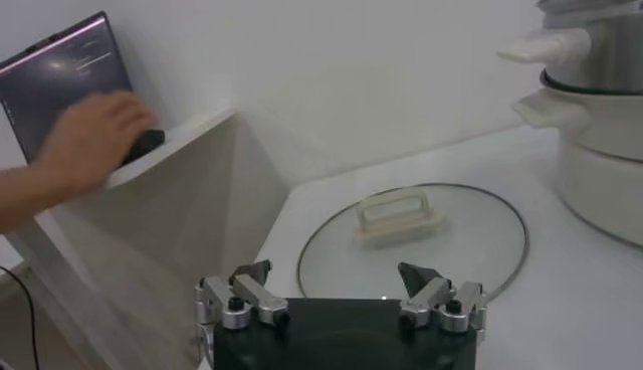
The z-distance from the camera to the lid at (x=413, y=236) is 16 inches.
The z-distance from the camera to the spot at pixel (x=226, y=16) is 24 inches.
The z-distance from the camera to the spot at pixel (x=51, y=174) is 15 inches.
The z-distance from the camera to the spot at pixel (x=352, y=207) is 21 inches.
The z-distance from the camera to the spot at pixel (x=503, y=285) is 12 inches.
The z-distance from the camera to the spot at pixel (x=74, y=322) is 32 inches.
